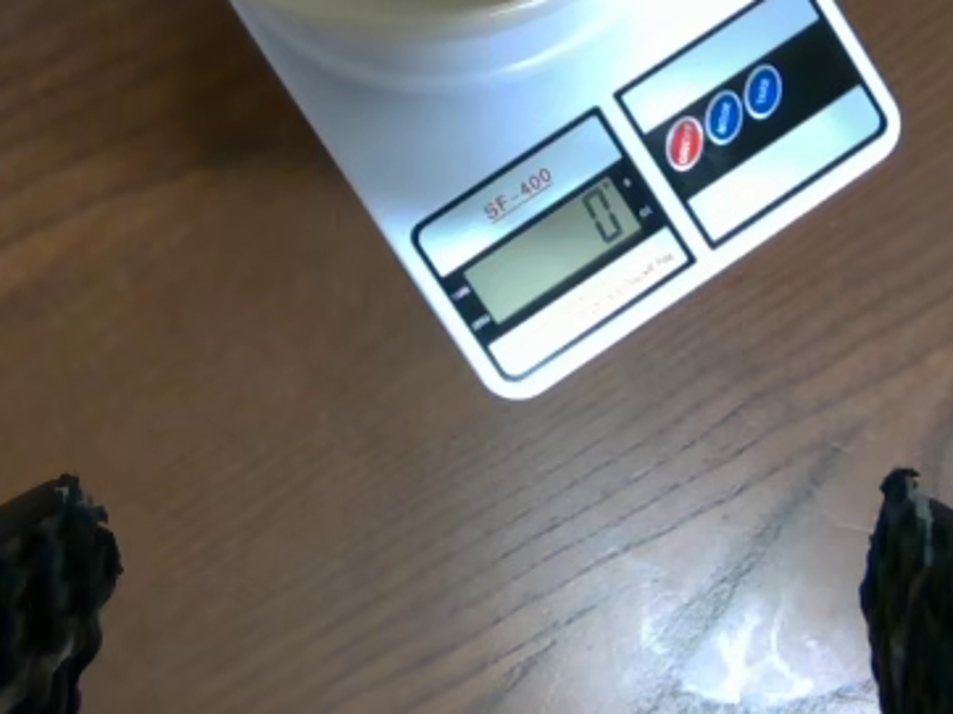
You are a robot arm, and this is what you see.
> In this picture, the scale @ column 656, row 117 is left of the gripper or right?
right
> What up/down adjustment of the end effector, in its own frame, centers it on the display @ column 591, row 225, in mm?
down by 36
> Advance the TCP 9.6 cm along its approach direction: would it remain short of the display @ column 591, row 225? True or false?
true
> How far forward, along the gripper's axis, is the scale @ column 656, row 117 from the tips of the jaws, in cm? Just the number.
17.5
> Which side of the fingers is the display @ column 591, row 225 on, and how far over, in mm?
right by 28
